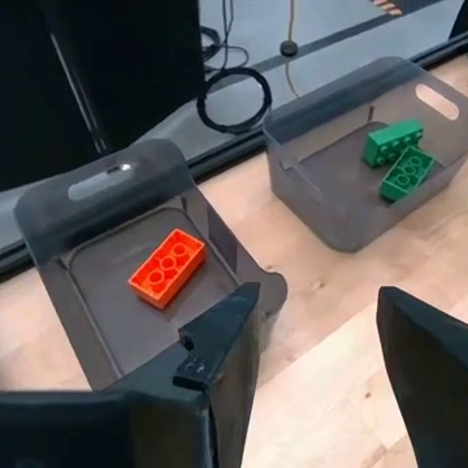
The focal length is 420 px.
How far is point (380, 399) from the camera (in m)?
0.329
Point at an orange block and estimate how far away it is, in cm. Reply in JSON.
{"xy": [168, 265], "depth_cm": 36.4}
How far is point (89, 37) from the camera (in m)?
1.248
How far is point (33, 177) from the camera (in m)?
1.487
